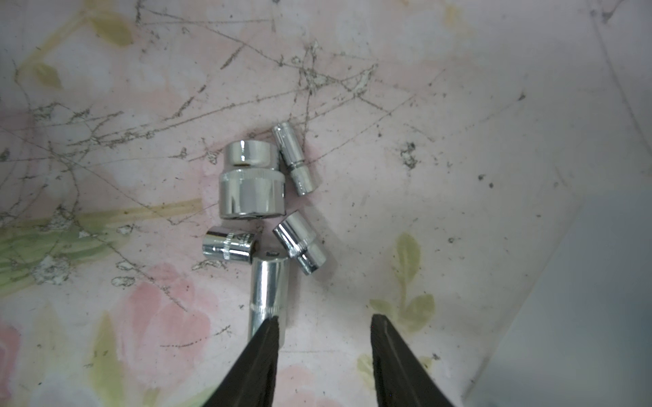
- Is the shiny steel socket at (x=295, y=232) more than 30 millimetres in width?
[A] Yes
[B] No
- B
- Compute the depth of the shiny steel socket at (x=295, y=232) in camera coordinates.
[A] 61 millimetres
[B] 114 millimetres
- B
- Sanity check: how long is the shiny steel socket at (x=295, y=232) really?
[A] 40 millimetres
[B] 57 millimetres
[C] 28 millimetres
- C
